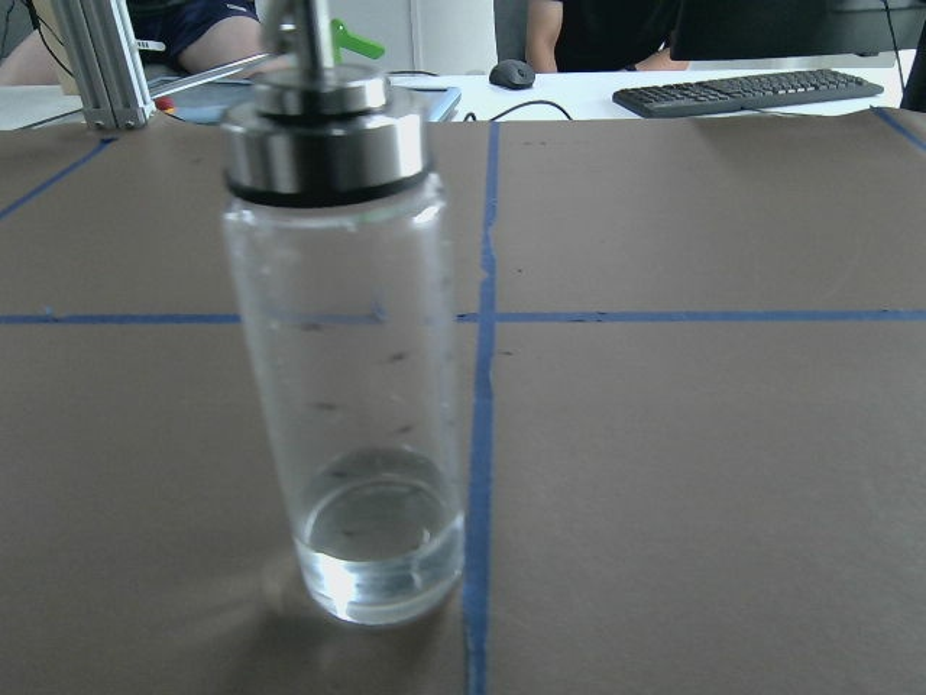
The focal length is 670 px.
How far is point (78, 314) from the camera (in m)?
0.410
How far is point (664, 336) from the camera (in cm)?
37.5
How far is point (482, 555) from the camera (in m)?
0.254
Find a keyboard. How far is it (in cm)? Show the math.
Position in the image: (773, 90)
Edges: (620, 105), (866, 81)
Apparent size = sqrt((866 - 620)^2 + (105 - 81)^2) = 247 px
Actual size: about 43.7 cm
Depth = focal length * actual size / apparent size = 670 * 43.7 / 247 = 118.5 cm
